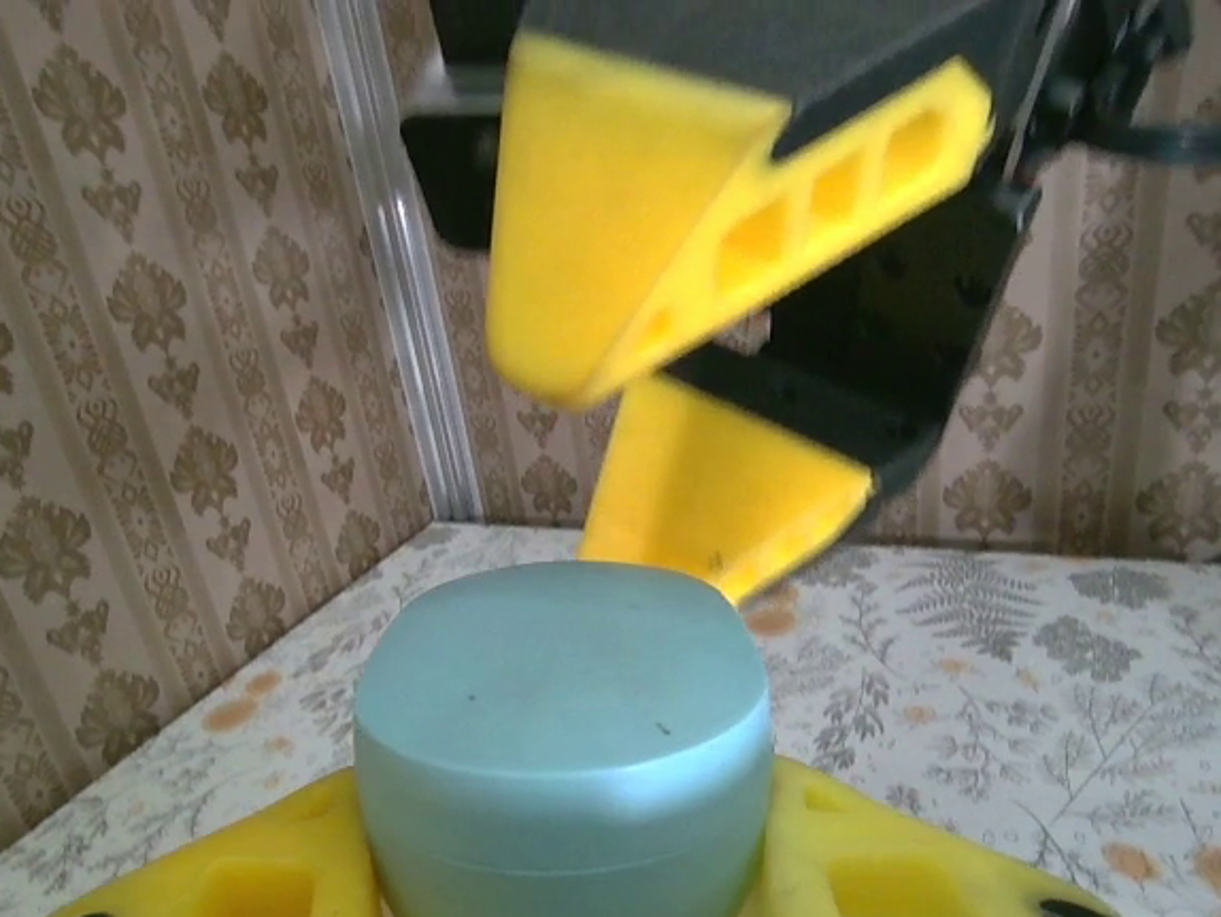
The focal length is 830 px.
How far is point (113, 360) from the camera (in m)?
0.593
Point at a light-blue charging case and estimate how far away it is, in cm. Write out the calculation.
Pixel: (566, 728)
Endpoints: (359, 793), (771, 769)
Size in pixels = √((771 − 359)² + (793 − 769)²) = 413 px
True size ≈ 3.5 cm
Distance from the camera = focal length × true size / size in pixels = 830 × 3.5 / 413 = 7.0 cm
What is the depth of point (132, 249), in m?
0.603
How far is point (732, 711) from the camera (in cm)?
6.7
